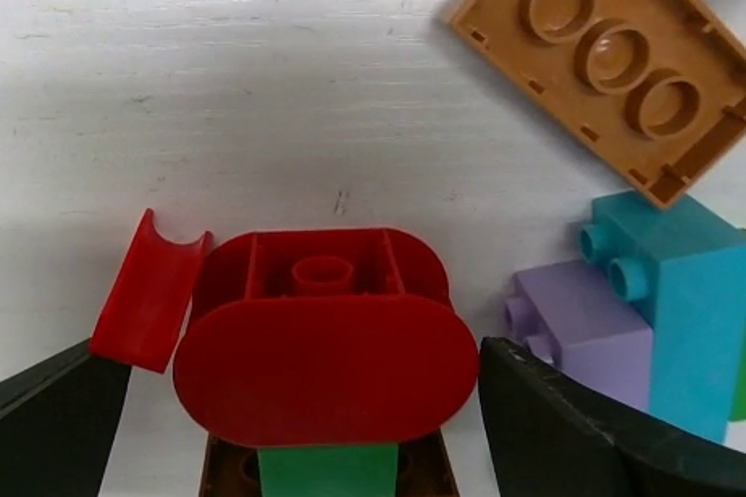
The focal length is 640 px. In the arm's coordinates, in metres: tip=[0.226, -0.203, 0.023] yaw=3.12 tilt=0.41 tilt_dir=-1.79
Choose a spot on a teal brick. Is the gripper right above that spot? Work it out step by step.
Teal brick: at (680, 263)
Going straight down, the gripper lands at: (299, 349)
Error right in the image ≈ 0.074 m
Error up in the image ≈ 0.030 m
Image right, in the arm's axes = (cos(yaw), sin(yaw)) = (cos(3.12), sin(3.12)) = (-1.000, 0.022)
Image up, in the arm's axes = (-sin(yaw), cos(yaw)) = (-0.022, -1.000)
Move = error right · image right + error up · image up = 0.074 · (-1.000, 0.022) + 0.030 · (-0.022, -1.000) = (-0.075, -0.028) m
New position = tip + move = (0.226, -0.203) + (-0.075, -0.028) = (0.151, -0.231) m
Distance to move = √((-0.075)² + (-0.028)²) = 0.080 m
Lined up (within 0.02 m)? 0.080 ≥ 0.02, so no
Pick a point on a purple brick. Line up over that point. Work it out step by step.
Purple brick: at (565, 313)
Going straight down, the gripper lands at: (299, 349)
Error right in the image ≈ 0.059 m
Error up in the image ≈ 0.012 m
Image right, in the arm's axes = (cos(yaw), sin(yaw)) = (cos(3.12), sin(3.12)) = (-1.000, 0.022)
Image up, in the arm's axes = (-sin(yaw), cos(yaw)) = (-0.022, -1.000)
Move = error right · image right + error up · image up = 0.059 · (-1.000, 0.022) + 0.012 · (-0.022, -1.000) = (-0.059, -0.011) m
New position = tip + move = (0.226, -0.203) + (-0.059, -0.011) = (0.167, -0.214) m
Distance to move = √((-0.059)² + (-0.011)²) = 0.060 m
Lined up before moving (within 0.02 m)? 0.060 ≥ 0.02, so no
